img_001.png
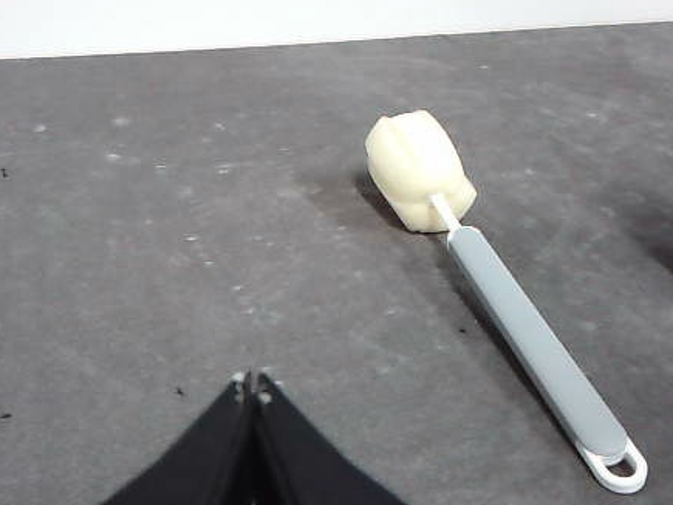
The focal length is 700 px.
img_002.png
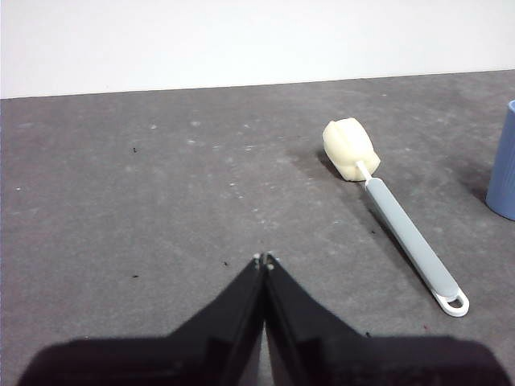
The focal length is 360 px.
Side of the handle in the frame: right.
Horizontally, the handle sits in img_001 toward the right.
